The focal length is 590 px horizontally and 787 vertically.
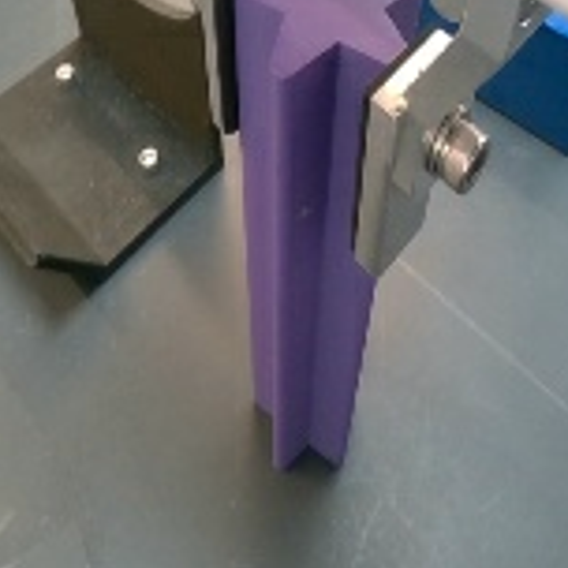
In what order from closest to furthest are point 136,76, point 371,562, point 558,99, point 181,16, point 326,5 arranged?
point 326,5 < point 371,562 < point 181,16 < point 558,99 < point 136,76

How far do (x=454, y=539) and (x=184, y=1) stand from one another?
0.291 m

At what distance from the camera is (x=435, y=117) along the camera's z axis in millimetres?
103

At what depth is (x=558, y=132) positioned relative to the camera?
311 millimetres

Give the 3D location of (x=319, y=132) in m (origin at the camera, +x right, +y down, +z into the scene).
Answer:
(0.008, -0.026, 0.133)

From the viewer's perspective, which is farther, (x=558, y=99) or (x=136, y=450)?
(x=558, y=99)

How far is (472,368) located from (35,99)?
25.6 centimetres

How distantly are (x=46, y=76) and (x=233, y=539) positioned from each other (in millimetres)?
229

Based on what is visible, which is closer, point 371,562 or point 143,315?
point 371,562

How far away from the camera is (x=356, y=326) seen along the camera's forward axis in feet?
0.580

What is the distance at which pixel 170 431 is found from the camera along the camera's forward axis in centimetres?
24.4

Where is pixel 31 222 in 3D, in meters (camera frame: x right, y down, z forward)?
(-0.112, -0.021, 0.258)

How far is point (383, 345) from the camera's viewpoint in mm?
262

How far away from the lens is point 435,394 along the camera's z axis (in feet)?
0.823

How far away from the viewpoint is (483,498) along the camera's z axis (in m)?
0.231

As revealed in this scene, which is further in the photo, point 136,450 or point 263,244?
point 136,450

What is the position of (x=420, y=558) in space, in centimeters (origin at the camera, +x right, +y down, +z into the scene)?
(5.2, 7.8, 22.0)

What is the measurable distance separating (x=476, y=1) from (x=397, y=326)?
0.588 ft

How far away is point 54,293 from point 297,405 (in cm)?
13.4

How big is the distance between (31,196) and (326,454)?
0.168m

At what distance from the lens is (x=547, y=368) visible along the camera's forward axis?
25.6cm

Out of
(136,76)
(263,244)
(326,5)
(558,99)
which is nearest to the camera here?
(326,5)

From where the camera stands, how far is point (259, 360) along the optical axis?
22.1cm
